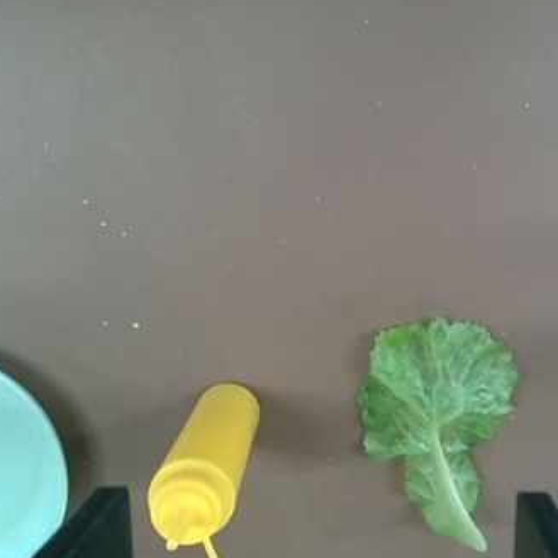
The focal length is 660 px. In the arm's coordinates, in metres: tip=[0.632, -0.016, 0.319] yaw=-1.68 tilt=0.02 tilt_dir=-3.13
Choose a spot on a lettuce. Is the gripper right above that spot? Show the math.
Lettuce: at (441, 382)
Where the gripper would land: (352, 289)
Gap right in the image ~ 0.065 m
Gap up in the image ~ -0.067 m
Image right, in the arm's axes = (cos(yaw), sin(yaw)) = (cos(-1.68), sin(-1.68)) = (-0.109, -0.994)
Image up, in the arm's axes = (-sin(yaw), cos(yaw)) = (0.994, -0.109)
Move = gap right * image right + gap up * image up = 0.065 * (-0.109, -0.994) + (-0.067) * (0.994, -0.109) = (-0.074, -0.057) m
Target = tip + move = (0.632, -0.016) + (-0.074, -0.057) = (0.558, -0.073) m
Distance to move = sqrt((-0.074)**2 + (-0.057)**2) = 0.093 m
Lined up (within 0.02 m)? 0.093 >= 0.02, so no
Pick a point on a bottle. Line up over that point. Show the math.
Bottle: at (195, 480)
Where the gripper would land: (352, 289)
Gap right in the image ~ -0.082 m
Gap up in the image ~ -0.077 m
Image right, in the arm's axes = (cos(yaw), sin(yaw)) = (cos(-1.68), sin(-1.68)) = (-0.109, -0.994)
Image up, in the arm's axes = (-sin(yaw), cos(yaw)) = (0.994, -0.109)
Move = gap right * image right + gap up * image up = -0.082 * (-0.109, -0.994) + (-0.077) * (0.994, -0.109) = (-0.068, 0.090) m
Target = tip + move = (0.632, -0.016) + (-0.068, 0.090) = (0.564, 0.074) m
Distance to move = sqrt((-0.068)**2 + 0.090**2) = 0.113 m
Lined up before moving (within 0.02 m)? 0.113 >= 0.02, so no
